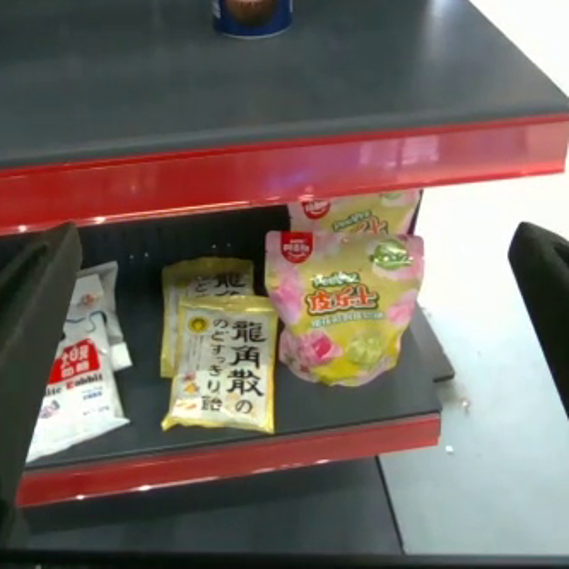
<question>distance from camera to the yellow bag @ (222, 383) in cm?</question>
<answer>Along the camera's viewing axis, the yellow bag @ (222, 383) is 68.7 cm out.</answer>
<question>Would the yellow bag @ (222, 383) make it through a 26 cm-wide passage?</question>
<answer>yes</answer>
